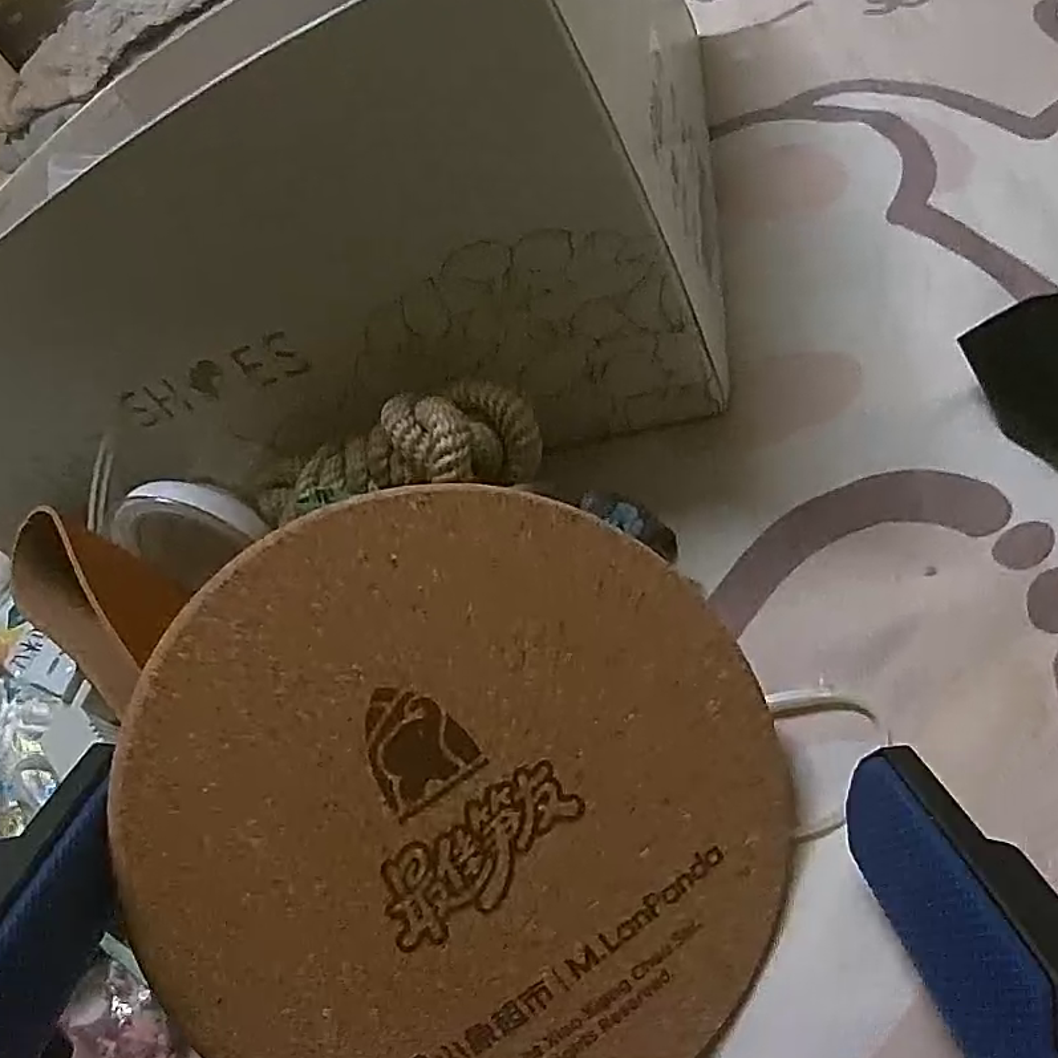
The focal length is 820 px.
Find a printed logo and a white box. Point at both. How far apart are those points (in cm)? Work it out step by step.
Printed logo: pixel (420, 752), depth ≈ 9.9 cm
White box: pixel (428, 158), depth ≈ 14.1 cm
Gap in the image plane ≈ 9.5 cm
Depth gap = 14.1 − 9.9 = 4.2 cm
Total distance = √(gap in the image plane² + depth gap²) = √(9.5² + 4.2²) = 10.4 cm
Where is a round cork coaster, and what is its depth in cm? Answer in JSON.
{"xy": [449, 811], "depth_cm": 9.8}
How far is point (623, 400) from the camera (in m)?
0.183
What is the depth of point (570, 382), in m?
0.181
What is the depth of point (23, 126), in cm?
87.8
